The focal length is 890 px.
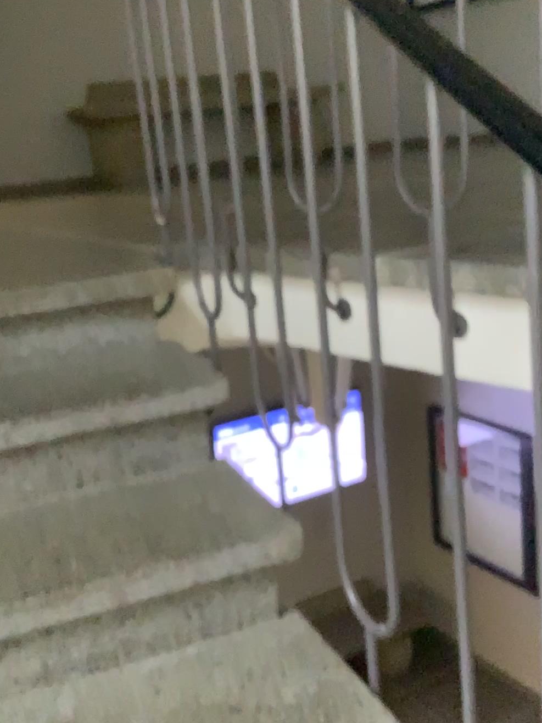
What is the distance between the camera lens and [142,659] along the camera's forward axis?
1.31m

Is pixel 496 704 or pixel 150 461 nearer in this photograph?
pixel 496 704

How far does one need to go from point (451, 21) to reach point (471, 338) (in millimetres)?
486

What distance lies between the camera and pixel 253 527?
1.37 m

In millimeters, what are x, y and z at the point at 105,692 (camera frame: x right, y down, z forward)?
(-227, 454, 1220)

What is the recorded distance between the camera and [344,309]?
150 cm

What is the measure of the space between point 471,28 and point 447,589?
814 millimetres

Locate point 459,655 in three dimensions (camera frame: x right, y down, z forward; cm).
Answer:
(21, 33, 101)

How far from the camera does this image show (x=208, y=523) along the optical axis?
54.8 inches

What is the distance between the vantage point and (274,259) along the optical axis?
1.69 m

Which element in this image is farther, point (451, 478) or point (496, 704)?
point (496, 704)

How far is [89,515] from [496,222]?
123 centimetres

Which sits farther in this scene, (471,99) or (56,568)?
(56,568)

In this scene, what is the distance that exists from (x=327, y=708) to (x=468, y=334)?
604 mm

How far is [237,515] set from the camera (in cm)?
141

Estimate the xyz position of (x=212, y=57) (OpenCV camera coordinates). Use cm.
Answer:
(-9, -49, 142)

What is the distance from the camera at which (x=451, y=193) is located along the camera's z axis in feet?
7.03

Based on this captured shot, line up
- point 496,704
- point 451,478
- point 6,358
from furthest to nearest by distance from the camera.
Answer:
point 6,358
point 496,704
point 451,478

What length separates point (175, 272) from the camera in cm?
174

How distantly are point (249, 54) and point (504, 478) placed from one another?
0.69 m

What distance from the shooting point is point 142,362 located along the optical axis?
1644mm

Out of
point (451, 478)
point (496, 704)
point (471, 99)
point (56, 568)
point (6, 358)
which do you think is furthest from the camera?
point (6, 358)

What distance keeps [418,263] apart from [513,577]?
38.0 inches
